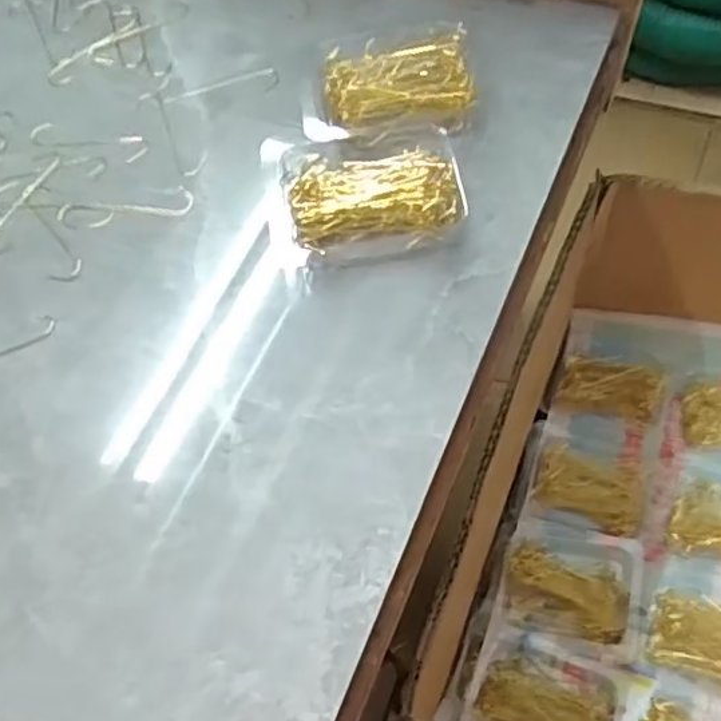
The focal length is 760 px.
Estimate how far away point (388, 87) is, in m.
0.351
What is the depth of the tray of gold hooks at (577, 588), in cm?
48.5
